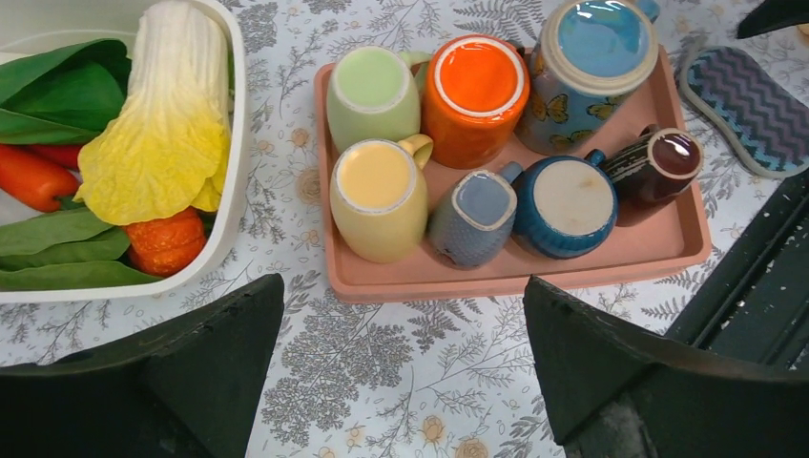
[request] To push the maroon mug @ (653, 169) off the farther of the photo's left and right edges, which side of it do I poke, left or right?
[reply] right
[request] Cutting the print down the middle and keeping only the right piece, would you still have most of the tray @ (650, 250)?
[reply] yes
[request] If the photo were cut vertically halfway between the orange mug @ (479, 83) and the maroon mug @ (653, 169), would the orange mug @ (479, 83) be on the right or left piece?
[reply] left
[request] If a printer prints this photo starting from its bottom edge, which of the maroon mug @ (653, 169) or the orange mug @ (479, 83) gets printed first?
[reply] the maroon mug
